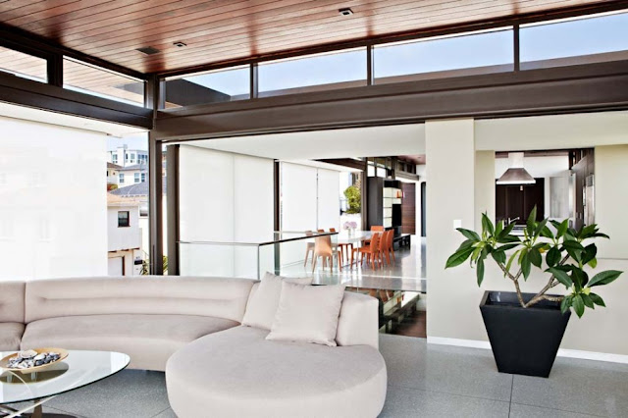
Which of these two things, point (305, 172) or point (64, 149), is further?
point (305, 172)

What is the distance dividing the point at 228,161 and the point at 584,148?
5655 millimetres

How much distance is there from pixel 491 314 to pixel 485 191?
172 inches

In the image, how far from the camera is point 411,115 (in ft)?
15.6

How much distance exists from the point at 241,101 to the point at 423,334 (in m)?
3.25

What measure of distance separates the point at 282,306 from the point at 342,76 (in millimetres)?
2717

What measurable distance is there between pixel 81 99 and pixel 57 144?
70cm

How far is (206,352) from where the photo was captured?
3.11 metres

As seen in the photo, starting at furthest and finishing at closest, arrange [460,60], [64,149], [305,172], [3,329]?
1. [305,172]
2. [64,149]
3. [460,60]
4. [3,329]

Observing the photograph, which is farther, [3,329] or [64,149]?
[64,149]

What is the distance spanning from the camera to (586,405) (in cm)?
324

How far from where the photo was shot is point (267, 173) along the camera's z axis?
29.0 feet

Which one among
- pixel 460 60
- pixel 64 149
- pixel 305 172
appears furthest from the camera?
pixel 305 172

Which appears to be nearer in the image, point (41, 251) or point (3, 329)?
point (3, 329)

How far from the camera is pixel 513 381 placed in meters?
3.72

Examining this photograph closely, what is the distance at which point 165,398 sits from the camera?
3354 millimetres

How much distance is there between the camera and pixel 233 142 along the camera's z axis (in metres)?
6.65

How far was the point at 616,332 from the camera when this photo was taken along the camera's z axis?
165 inches

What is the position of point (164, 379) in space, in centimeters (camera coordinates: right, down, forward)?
(-114, 130, 372)

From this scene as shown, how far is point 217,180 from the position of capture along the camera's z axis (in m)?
7.47

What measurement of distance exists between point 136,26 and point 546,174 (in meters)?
11.6

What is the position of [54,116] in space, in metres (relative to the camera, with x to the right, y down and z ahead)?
(-2.71, -0.97, 5.11)

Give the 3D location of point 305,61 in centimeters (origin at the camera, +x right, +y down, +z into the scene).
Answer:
(-9, -161, 534)
